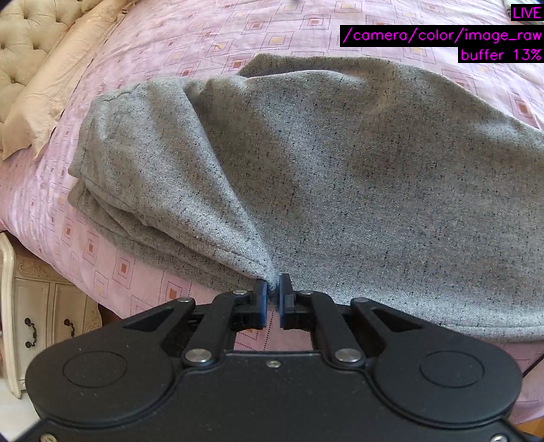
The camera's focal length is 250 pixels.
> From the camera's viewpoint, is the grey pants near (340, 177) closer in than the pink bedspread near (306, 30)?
Yes.
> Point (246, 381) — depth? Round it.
Point (246, 381) sits 5 centimeters from the camera.
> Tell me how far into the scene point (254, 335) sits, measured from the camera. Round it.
Point (254, 335) lies at roughly 19 centimeters from the camera.
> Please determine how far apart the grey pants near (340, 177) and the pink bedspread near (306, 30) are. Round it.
Taking depth into account, the grey pants near (340, 177) and the pink bedspread near (306, 30) are 21 centimeters apart.
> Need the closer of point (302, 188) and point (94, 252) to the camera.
In the depth comparison of point (302, 188) and point (94, 252), the closer one is point (302, 188).
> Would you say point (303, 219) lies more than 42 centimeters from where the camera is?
No.
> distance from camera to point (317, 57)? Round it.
The camera is separated from point (317, 57) by 19 centimeters.
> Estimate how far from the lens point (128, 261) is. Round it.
From where the picture was taken, point (128, 261) is about 24 centimeters away.
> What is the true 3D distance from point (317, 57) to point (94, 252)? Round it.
In the real scene, point (317, 57) and point (94, 252) are separated by 34 centimeters, point to point.
